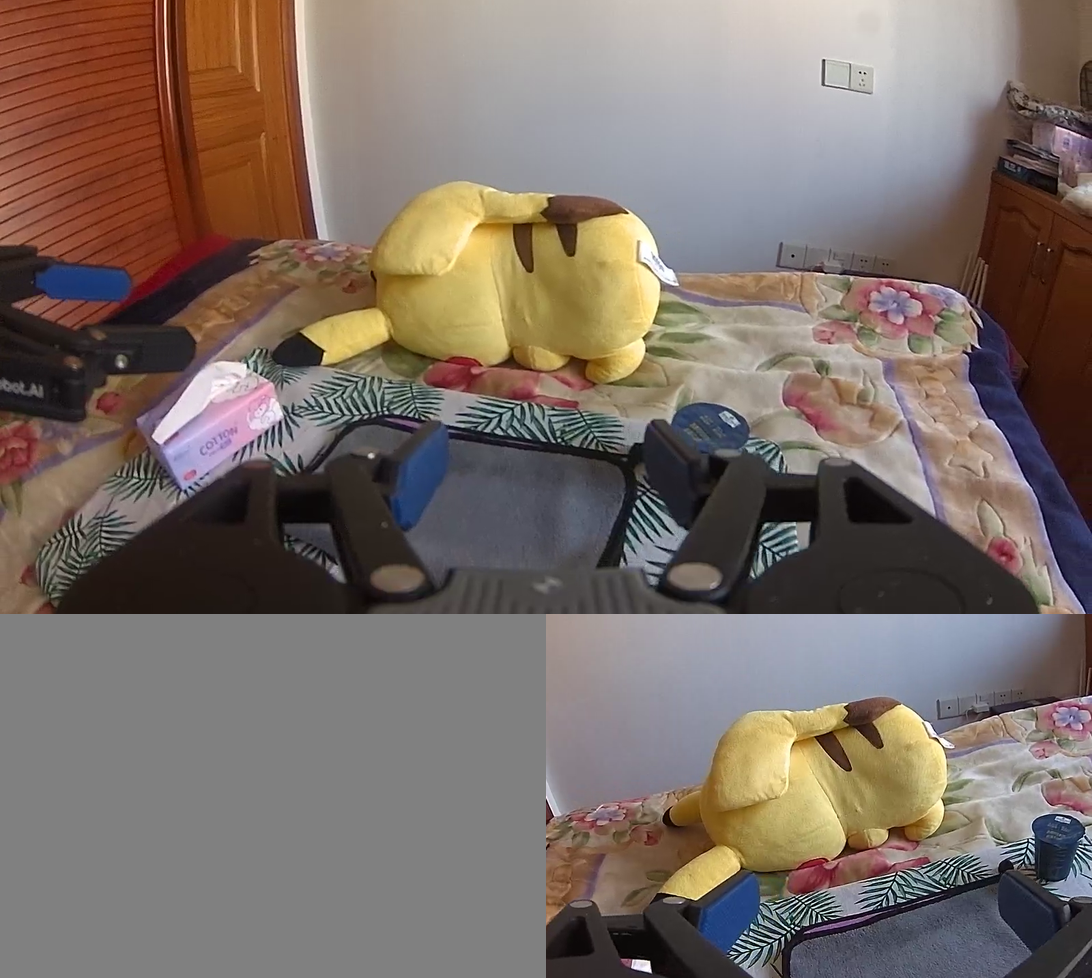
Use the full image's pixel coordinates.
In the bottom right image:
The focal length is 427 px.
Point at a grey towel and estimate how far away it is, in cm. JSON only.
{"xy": [907, 945], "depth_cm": 43.1}
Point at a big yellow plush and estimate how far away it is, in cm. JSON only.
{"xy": [827, 788], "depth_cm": 60.9}
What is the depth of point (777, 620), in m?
1.438
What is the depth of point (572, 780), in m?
1.467
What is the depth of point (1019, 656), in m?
1.691
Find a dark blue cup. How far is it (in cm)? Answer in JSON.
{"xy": [1057, 845], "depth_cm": 47.3}
